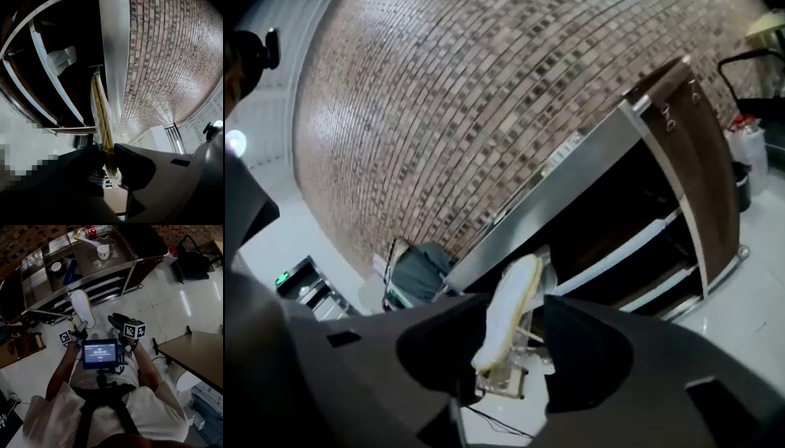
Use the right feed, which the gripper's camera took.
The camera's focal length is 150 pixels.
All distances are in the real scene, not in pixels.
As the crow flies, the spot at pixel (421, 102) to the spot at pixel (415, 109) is 6.2cm.
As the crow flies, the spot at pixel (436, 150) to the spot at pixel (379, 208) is 88.6cm.
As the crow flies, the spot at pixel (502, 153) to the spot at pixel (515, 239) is 56.4cm.
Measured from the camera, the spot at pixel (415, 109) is 72.8cm away.
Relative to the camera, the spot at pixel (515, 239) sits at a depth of 37.2cm.
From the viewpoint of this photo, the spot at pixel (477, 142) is 75.7cm away.
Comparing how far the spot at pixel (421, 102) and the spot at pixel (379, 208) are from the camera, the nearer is the spot at pixel (421, 102).
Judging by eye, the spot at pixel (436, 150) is 82.6cm from the camera.
